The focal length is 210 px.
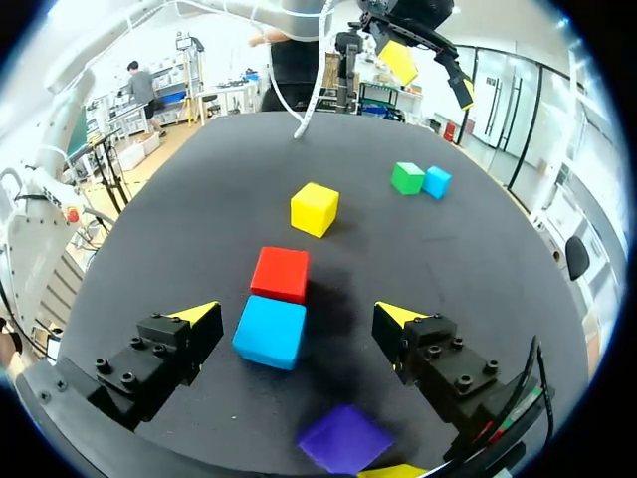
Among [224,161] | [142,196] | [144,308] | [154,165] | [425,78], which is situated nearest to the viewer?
[144,308]

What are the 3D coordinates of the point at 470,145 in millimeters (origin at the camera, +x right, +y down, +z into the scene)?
(3261, -1682, 2922)

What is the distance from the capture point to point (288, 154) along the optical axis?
11.65 inches

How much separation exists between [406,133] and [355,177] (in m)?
0.321

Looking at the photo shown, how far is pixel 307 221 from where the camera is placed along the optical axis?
17.3 cm

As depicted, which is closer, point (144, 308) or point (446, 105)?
point (144, 308)

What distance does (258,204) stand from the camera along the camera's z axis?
0.207 m

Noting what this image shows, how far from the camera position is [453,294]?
5.38 inches

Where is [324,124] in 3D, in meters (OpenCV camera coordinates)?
(0.045, -0.235, 0.421)

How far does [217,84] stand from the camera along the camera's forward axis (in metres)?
3.058

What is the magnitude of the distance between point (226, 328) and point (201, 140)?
0.365 meters

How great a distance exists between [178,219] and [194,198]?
36 mm

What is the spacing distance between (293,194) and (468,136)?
464.1 centimetres

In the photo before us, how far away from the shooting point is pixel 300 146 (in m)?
0.320

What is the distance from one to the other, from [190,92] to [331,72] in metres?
2.661

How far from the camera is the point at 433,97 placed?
10.838 ft

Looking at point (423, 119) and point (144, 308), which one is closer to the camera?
point (144, 308)

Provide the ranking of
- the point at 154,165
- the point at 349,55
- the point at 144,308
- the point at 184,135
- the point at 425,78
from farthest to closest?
the point at 425,78 → the point at 184,135 → the point at 154,165 → the point at 349,55 → the point at 144,308

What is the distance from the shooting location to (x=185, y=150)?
0.317 m

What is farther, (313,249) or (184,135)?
(184,135)

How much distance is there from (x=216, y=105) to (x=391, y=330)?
4.026 meters

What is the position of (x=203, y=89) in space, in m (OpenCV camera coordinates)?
(-1.985, -2.800, 3.089)

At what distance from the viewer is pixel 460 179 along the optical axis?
0.294m
